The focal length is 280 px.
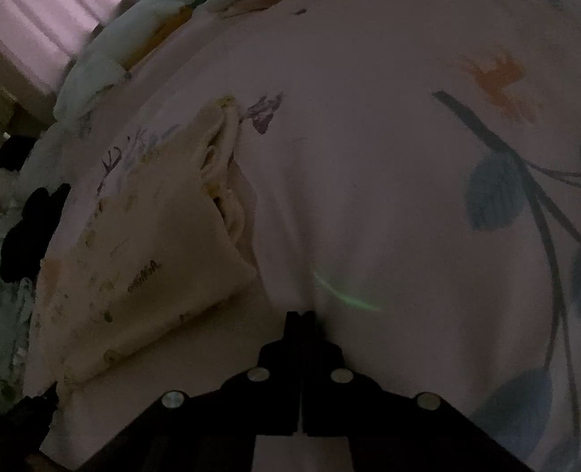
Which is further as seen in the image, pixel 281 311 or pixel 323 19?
pixel 323 19

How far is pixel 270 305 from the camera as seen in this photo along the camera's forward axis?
132 mm

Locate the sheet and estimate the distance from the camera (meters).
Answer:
[398,183], 0.125 meters

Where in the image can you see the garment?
(160,264)

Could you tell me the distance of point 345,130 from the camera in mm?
158

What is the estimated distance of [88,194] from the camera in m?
0.447

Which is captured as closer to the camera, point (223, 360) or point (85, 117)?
point (223, 360)

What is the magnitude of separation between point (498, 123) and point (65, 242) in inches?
24.65

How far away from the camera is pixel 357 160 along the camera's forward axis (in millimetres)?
143

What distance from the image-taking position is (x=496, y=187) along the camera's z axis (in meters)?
0.098

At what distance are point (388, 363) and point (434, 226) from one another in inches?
2.33

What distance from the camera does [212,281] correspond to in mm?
144

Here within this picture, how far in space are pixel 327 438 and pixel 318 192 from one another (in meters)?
0.117

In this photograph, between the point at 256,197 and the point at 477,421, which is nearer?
the point at 477,421

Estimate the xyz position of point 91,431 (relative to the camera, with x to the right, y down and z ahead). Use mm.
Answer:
(-190, 174, 164)

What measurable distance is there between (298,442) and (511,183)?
0.145 metres

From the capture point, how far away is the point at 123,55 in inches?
21.87

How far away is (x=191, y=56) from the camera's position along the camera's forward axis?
0.468 m

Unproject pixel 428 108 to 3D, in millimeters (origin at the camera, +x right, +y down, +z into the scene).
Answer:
(76, -74, 135)
